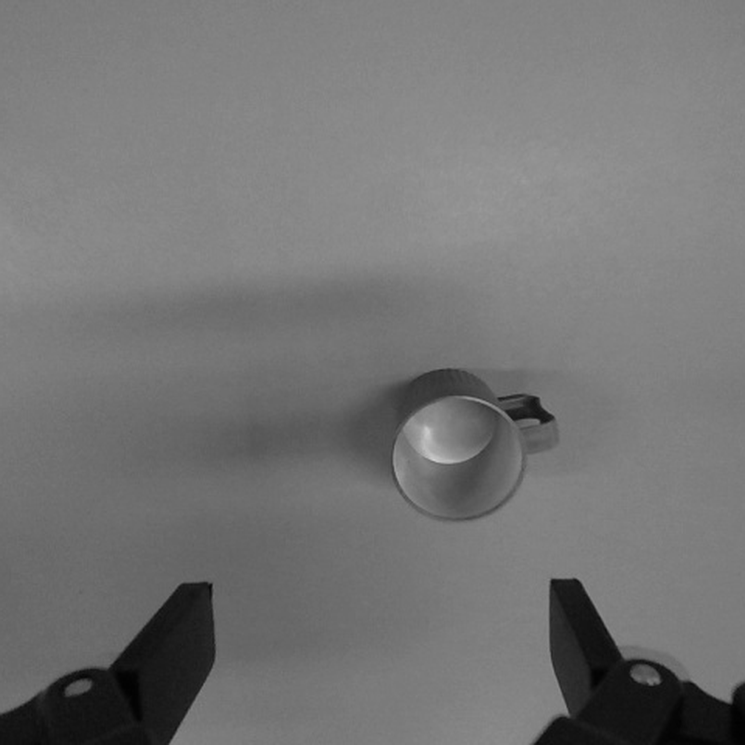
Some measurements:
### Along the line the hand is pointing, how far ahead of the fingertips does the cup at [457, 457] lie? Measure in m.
About 0.291m.

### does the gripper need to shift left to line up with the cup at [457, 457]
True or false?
false

